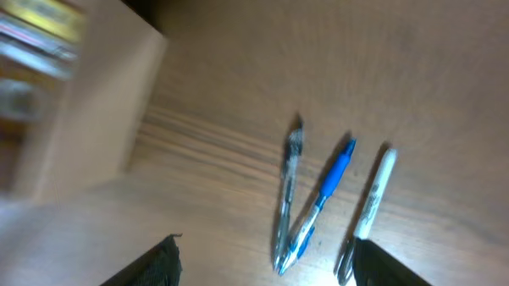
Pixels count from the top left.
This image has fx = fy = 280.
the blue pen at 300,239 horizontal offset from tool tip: right: 3 cm
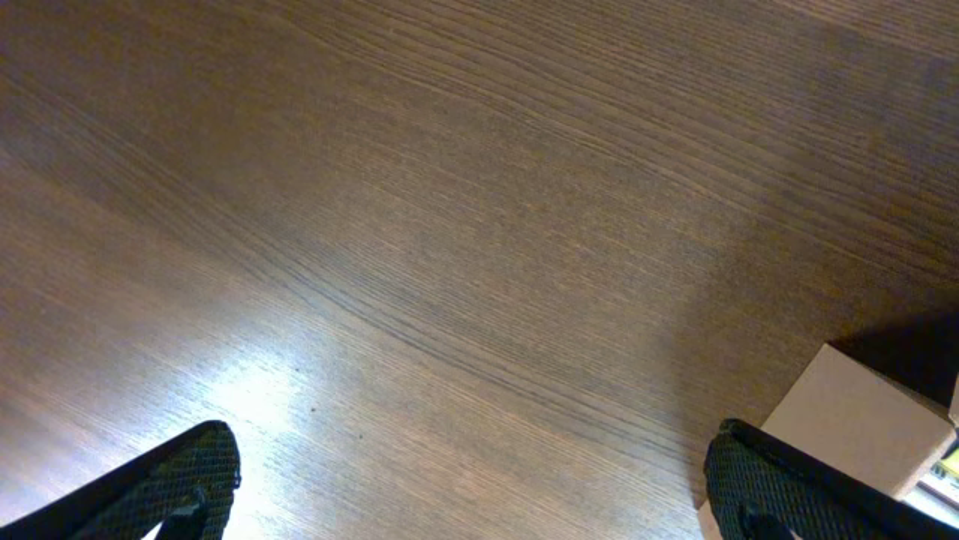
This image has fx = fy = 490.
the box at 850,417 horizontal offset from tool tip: right: 18 cm
